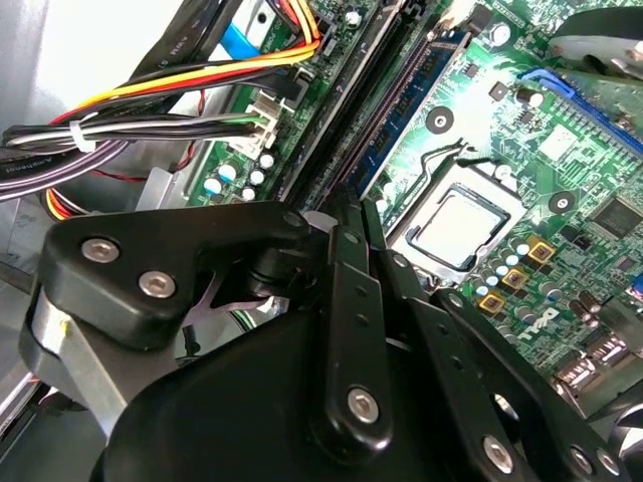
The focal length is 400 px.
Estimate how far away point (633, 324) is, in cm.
20.8
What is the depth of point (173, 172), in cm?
19.2
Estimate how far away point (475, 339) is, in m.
0.109
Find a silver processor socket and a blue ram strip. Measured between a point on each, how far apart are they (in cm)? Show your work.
Silver processor socket: pixel (465, 211), depth ~ 18.7 cm
Blue ram strip: pixel (440, 54), depth ~ 14.5 cm
Gap in the image plane ~ 6.0 cm
Depth gap = 18.7 - 14.5 = 4.2 cm
Total distance = sqrt(gap in the image plane**2 + depth gap**2) = sqrt(6.0**2 + 4.2**2) = 7.3 cm
